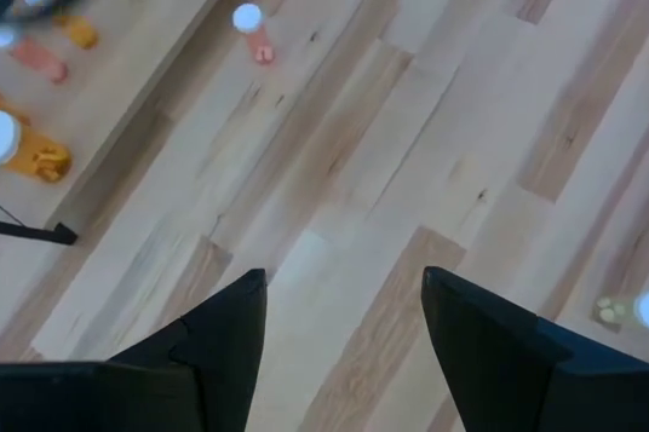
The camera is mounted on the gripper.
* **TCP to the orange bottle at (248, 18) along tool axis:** 299 mm
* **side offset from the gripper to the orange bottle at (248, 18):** 65 mm left
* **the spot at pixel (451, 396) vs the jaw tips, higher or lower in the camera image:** Lower
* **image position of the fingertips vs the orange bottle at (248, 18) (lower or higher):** Lower
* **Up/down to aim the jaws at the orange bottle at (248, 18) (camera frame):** Up
